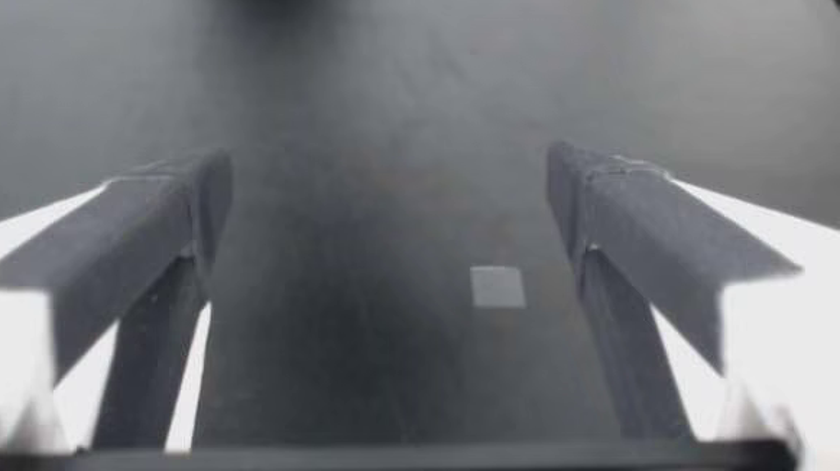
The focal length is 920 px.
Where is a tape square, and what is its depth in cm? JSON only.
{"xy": [499, 285], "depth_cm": 33.2}
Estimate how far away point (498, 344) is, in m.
0.313
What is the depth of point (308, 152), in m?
0.375
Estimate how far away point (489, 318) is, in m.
0.321
